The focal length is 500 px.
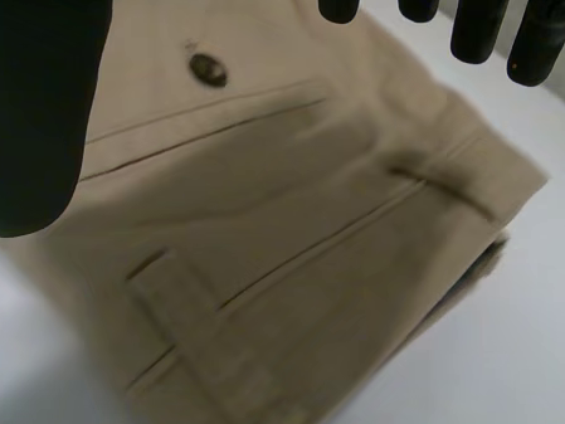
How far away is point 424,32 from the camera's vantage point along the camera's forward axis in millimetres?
536

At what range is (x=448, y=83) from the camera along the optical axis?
1.558 ft

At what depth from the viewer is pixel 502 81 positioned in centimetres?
53.0

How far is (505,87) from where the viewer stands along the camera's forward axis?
52.4cm

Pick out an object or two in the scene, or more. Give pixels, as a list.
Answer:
- waistband (214, 362)

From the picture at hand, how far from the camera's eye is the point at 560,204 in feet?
1.366

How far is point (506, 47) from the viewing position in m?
0.576
